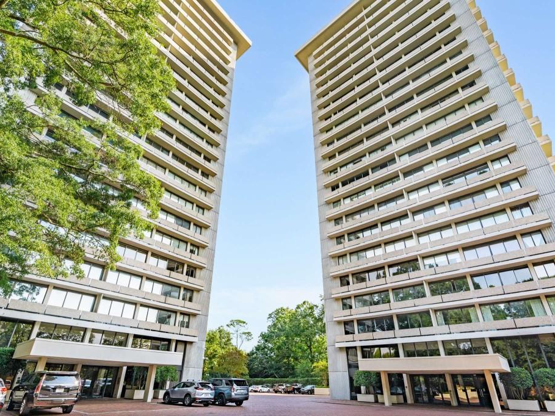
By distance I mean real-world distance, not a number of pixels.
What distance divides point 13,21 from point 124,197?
7.25 meters

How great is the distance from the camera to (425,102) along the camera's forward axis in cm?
3397

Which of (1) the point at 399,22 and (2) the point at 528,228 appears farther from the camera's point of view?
(1) the point at 399,22

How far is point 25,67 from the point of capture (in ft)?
38.6

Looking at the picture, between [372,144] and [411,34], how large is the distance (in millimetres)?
15710

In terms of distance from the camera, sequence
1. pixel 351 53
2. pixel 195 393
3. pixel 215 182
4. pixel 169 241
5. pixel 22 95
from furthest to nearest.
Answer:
pixel 351 53, pixel 215 182, pixel 169 241, pixel 22 95, pixel 195 393

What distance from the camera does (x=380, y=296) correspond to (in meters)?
30.2

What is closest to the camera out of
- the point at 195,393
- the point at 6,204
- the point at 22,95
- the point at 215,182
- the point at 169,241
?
the point at 6,204

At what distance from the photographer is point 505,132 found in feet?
90.8

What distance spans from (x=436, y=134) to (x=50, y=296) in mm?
36206

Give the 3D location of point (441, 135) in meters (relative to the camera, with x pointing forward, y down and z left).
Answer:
(31.66, -7.23, -16.35)

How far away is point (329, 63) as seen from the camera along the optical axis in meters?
46.8

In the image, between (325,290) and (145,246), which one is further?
(325,290)

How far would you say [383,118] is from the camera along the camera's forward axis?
36487mm

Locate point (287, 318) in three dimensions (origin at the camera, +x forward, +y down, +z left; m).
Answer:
(60.80, 21.55, -1.94)

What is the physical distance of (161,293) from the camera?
91.6 feet

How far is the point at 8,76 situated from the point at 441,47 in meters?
39.7

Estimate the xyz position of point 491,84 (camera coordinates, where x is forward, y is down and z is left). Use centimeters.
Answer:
(2998, -1163, -2005)

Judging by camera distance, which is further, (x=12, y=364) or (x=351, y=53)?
(x=351, y=53)

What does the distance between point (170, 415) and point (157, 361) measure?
9.41m

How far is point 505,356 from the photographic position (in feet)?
72.8

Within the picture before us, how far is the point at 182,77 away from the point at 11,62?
30.3 metres

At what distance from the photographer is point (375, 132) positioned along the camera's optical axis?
124ft
